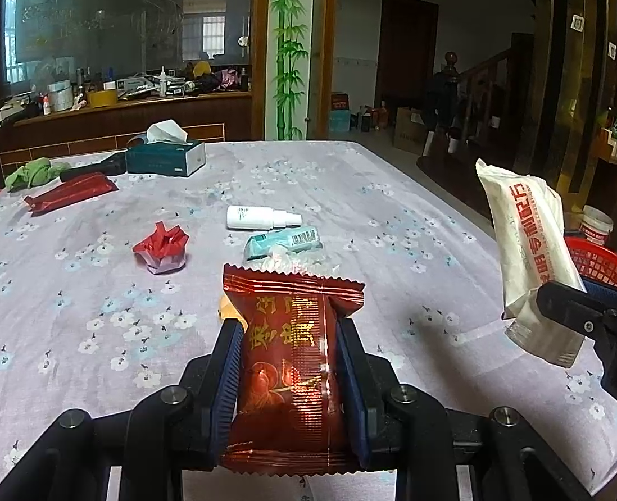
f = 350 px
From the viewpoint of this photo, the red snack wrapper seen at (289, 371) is 9.6 cm away.
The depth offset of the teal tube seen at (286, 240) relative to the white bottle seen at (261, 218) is -10.0 cm.
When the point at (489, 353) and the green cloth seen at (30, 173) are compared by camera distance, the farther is the green cloth seen at (30, 173).
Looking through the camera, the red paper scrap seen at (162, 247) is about 34.4 cm away.
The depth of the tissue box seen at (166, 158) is 60.5 cm.
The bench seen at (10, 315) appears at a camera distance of 26.4 cm.
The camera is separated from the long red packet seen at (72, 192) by 50.1 cm.
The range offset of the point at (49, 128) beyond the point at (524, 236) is 79.0 cm.
